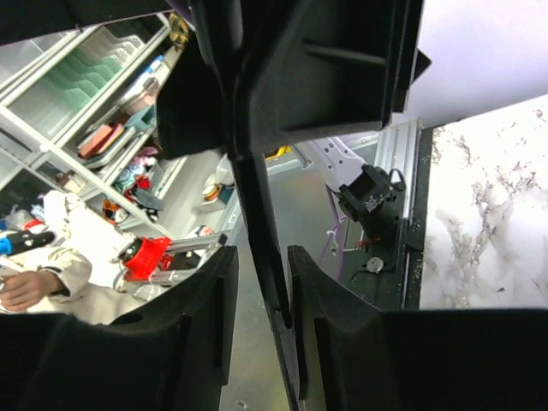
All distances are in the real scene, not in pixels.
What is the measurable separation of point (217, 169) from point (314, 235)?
6.752 feet

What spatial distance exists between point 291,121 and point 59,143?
2.150 meters

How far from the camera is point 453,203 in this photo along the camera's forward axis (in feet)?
1.877

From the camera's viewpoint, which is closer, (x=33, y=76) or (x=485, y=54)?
(x=485, y=54)

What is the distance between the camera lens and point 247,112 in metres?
0.071

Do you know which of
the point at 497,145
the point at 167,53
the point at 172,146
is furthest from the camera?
the point at 167,53

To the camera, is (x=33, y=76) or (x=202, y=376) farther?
(x=33, y=76)

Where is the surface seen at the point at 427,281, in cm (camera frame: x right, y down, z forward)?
(23.3, 11.4, 51.5)

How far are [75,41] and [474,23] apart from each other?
2.163 metres

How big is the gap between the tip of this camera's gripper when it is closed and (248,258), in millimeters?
691

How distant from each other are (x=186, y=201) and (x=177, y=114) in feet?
8.824

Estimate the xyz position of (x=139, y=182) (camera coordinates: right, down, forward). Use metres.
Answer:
(-0.867, -0.155, 2.117)

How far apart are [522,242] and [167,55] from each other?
101.83 inches

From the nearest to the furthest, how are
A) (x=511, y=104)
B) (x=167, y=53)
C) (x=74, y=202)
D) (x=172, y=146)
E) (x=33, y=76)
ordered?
(x=172, y=146) → (x=511, y=104) → (x=74, y=202) → (x=33, y=76) → (x=167, y=53)

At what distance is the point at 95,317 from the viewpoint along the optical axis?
3.226ft

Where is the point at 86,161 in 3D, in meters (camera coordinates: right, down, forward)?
(-1.138, -0.276, 2.004)

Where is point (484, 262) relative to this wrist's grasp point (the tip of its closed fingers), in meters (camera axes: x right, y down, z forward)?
(0.305, 0.060, 0.331)

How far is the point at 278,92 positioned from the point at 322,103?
28 millimetres

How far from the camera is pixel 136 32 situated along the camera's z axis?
2.441m

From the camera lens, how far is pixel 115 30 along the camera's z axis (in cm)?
234.7

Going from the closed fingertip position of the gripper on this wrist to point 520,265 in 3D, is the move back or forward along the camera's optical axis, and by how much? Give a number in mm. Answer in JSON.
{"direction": "forward", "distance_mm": 299}

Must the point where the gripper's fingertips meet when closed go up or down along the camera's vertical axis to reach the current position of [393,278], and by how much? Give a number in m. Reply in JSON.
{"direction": "down", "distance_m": 0.098}

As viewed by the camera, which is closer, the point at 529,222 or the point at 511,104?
the point at 529,222

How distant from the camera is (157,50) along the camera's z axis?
96.50 inches

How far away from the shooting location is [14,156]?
1.900 m

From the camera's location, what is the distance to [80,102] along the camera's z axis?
2.010 metres

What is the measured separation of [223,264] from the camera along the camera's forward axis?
114mm
